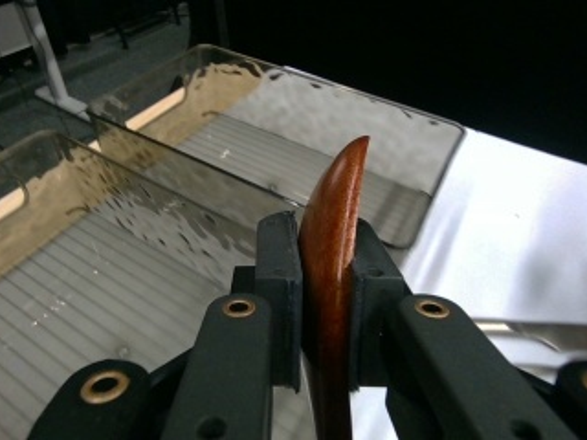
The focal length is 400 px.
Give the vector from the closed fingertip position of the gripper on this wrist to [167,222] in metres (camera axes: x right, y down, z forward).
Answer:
(-0.091, -0.006, 0.156)

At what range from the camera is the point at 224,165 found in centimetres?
37.6

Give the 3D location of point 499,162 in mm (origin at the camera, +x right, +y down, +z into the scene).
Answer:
(208, -58, 410)

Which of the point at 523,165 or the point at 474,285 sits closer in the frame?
the point at 474,285

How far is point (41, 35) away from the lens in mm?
1448

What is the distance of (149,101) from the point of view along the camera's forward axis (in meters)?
0.356

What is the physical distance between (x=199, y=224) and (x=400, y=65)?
0.578 meters

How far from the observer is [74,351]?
0.800ft

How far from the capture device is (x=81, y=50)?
1.956 meters

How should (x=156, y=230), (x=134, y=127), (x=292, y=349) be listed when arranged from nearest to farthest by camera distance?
(x=292, y=349) → (x=156, y=230) → (x=134, y=127)

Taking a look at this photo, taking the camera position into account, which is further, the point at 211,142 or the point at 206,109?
the point at 206,109

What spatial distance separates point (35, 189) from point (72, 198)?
30mm

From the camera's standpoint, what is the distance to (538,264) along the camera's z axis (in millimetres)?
324

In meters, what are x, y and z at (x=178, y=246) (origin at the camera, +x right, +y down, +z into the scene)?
(-0.083, 0.019, 0.284)

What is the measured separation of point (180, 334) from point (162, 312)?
22 millimetres

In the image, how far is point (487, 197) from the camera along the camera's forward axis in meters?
0.374

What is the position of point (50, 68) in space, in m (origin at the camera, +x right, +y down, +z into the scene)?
(-0.956, -0.596, 1.512)

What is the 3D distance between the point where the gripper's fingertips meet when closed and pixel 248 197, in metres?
0.150

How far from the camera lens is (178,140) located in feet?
1.305

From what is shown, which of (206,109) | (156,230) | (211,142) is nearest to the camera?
(156,230)

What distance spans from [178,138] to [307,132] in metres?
0.130

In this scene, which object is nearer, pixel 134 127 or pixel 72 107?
pixel 134 127

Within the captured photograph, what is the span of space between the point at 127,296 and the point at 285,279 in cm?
23.0

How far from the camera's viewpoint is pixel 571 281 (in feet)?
1.037

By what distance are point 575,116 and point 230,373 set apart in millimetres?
701

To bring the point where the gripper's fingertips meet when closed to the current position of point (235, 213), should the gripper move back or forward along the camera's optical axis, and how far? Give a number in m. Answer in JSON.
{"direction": "forward", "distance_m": 0.161}

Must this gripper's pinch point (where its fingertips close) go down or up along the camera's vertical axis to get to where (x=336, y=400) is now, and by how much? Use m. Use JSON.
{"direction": "down", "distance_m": 0.028}
